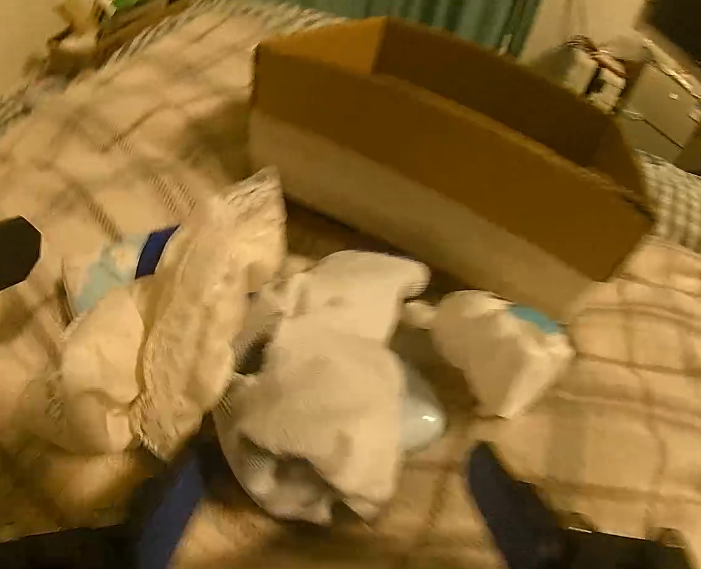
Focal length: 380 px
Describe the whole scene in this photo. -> An open cardboard box sits on a tan plaid cloth, with several crumpled whitish items in front of it, some with blue patches. Dark gripper parts show at the bottom edge, and there is blurry clutter and a green curtain-like fabric in the background.
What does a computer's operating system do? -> It manages the computer's hardware and lets other programs run on it.
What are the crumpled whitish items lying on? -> A checked blanket or bedspread
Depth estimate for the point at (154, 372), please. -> 8.7 cm
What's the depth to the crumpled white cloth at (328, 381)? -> 9.3 cm
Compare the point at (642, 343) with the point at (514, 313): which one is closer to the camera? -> the point at (514, 313)
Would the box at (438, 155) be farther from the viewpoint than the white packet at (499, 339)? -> yes
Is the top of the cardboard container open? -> Yes, it is open
